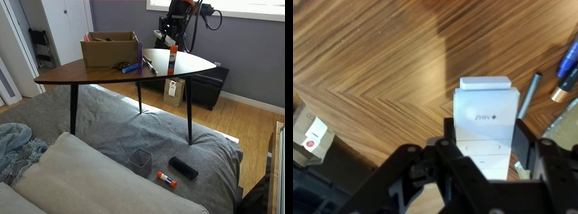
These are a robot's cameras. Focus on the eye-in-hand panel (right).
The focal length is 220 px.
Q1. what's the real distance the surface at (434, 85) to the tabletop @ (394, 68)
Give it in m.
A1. about 0.047m

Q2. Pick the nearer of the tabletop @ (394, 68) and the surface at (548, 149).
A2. the surface at (548, 149)

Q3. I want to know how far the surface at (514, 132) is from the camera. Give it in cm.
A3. about 15.5cm

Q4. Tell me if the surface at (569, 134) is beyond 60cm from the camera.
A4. no

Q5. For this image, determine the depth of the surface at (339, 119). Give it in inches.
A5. about 10.6in

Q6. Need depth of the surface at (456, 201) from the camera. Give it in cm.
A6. about 8.5cm

